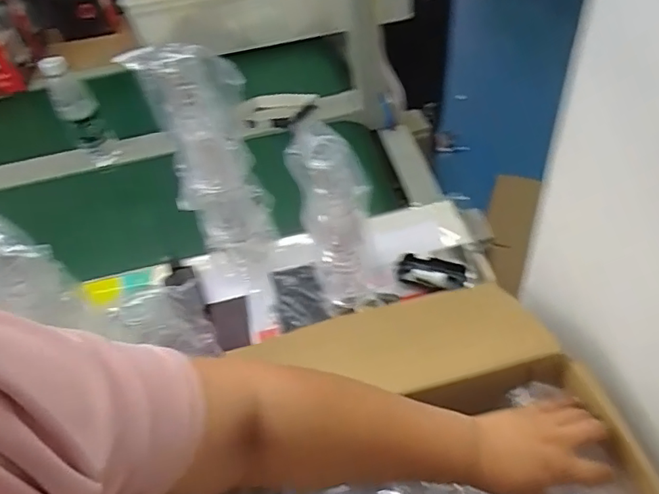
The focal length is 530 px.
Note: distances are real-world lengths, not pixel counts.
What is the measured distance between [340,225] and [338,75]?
0.902 meters

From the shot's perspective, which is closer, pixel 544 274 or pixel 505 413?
pixel 505 413

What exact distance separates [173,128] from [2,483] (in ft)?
1.549

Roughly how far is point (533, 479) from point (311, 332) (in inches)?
11.99

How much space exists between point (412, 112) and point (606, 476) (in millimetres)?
1050

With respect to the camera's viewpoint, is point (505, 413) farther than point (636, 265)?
No

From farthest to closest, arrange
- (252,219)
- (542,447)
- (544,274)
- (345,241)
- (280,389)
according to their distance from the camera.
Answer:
(252,219) > (345,241) > (544,274) > (542,447) > (280,389)

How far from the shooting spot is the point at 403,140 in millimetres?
1153

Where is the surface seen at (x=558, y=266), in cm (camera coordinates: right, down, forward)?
(26.1, 2.1, 59.0)

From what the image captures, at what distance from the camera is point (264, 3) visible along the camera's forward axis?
49.41 inches

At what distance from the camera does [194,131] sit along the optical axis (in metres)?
0.624

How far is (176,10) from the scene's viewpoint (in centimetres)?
126.1

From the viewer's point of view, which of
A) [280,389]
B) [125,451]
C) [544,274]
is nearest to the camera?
[125,451]

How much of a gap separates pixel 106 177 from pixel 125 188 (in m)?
0.045

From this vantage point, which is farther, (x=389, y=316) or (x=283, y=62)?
(x=283, y=62)

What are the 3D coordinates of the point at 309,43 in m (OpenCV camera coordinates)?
(-0.051, -0.539, 1.361)

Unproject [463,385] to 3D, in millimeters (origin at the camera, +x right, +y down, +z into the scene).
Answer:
(130, 133, 510)

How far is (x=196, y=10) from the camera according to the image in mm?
1257

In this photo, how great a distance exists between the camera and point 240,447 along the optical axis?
363 millimetres

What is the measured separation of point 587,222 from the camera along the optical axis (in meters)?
0.553

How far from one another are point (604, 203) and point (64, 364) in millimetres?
503

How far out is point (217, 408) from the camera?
1.168ft

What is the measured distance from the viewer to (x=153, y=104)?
0.626 m
